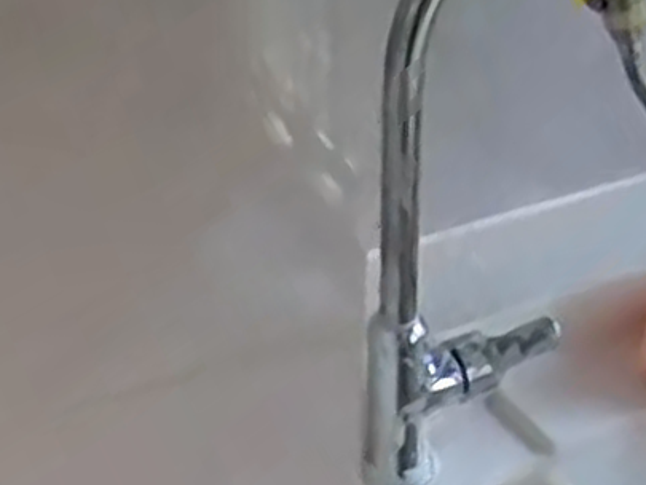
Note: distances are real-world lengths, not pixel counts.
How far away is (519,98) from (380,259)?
0.862 ft

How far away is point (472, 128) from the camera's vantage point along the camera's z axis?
3.241 feet

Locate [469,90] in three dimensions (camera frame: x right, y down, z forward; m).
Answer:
(0.121, -0.126, 0.965)

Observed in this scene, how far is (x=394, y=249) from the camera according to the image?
0.727 m

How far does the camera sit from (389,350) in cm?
75.5

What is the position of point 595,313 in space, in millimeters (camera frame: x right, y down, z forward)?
(202, 53, 864)

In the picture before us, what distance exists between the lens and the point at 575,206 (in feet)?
3.012

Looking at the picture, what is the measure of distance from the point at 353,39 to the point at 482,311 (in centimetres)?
32.9

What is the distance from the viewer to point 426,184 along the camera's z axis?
41.68 inches

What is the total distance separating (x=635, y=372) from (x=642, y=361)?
0.012m

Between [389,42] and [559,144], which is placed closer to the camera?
[389,42]

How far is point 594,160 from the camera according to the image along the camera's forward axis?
901mm

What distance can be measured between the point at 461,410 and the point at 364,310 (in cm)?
17.1

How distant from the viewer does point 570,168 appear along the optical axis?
36.71 inches

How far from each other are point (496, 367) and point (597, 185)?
0.669 ft

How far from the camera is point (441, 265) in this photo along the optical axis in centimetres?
93.5

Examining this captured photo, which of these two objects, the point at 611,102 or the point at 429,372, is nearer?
the point at 429,372

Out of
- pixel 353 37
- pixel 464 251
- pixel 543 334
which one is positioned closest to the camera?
pixel 353 37

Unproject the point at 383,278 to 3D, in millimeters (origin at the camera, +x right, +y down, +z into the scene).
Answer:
(38, 22, 739)

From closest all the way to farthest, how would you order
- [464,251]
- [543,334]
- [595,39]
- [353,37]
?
[353,37]
[543,334]
[595,39]
[464,251]

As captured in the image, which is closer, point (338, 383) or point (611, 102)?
point (338, 383)

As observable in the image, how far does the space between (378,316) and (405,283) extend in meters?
0.029

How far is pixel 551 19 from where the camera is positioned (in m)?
0.850
